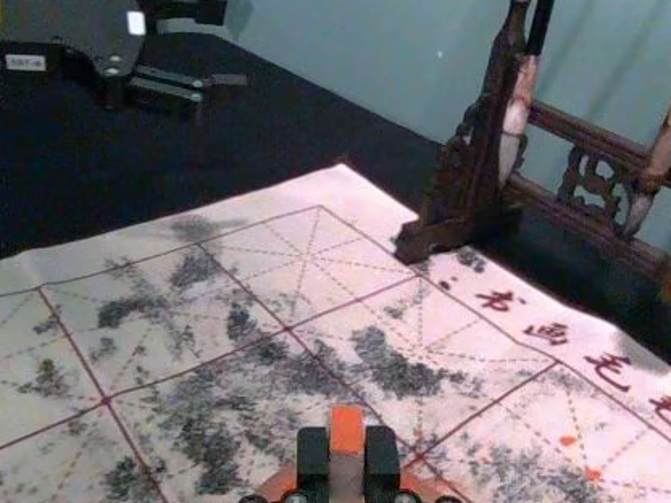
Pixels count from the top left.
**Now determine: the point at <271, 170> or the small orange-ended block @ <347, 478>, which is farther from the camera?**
The point at <271, 170> is further.

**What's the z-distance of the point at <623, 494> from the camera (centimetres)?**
It's 26.3 cm away.

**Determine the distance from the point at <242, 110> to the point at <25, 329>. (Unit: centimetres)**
Somewhere around 33.7 cm.

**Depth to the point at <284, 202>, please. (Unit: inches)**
Roughly 17.8 in.

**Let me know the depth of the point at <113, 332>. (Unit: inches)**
That's 12.7 in.

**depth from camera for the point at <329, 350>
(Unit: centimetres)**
Looks like 32.5 cm.

